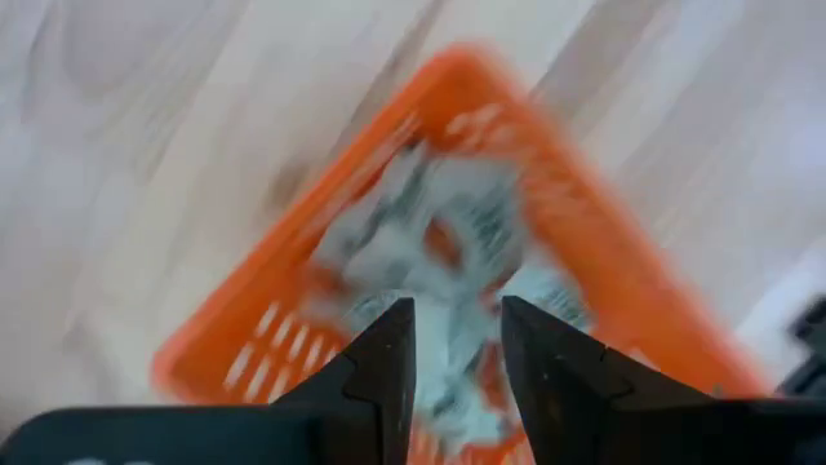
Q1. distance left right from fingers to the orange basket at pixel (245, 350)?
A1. Left: 6.0 cm.

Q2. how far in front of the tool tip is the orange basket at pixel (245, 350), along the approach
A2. About 0.7 cm.

